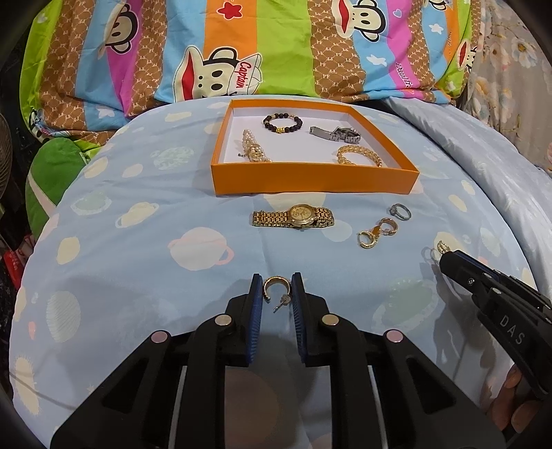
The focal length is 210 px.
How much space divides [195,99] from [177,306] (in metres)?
0.451

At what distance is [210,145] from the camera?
0.800ft

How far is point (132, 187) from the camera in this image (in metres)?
0.189

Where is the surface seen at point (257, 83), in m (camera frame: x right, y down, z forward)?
(-0.044, -0.331, 0.418)

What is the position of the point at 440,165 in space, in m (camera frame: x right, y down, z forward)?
(0.278, -0.100, 0.269)

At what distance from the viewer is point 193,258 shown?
140mm

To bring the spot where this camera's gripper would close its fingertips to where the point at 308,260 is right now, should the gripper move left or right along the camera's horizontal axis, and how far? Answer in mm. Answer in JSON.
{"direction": "right", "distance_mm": 23}

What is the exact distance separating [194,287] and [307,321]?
0.269 feet

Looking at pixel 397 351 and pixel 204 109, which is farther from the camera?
pixel 204 109

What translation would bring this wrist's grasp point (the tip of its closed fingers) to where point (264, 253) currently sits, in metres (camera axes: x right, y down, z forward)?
(-0.008, -0.015, 0.017)

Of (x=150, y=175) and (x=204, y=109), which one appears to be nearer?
(x=150, y=175)

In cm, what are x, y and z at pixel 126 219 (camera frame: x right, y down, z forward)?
(-13.7, -0.4, 15.9)

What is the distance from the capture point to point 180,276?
0.130m

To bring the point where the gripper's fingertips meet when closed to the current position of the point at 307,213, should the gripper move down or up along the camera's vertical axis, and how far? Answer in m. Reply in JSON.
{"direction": "up", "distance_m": 0.043}

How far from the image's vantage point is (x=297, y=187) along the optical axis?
0.600ft

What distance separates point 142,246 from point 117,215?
0.188 feet

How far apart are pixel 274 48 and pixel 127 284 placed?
1.828 feet

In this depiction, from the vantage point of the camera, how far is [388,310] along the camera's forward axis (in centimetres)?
12.0

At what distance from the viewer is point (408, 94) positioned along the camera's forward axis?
0.459m

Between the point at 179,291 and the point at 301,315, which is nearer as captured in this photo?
the point at 301,315

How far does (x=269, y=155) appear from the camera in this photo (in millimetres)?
232

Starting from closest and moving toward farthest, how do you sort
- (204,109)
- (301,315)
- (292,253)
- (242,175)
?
(301,315), (292,253), (242,175), (204,109)

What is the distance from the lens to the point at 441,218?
181 millimetres

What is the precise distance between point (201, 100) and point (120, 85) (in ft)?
0.946

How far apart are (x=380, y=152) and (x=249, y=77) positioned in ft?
1.195

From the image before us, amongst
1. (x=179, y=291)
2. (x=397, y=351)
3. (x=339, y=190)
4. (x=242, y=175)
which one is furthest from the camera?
(x=339, y=190)

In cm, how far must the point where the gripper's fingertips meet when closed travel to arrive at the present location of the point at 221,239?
5.1
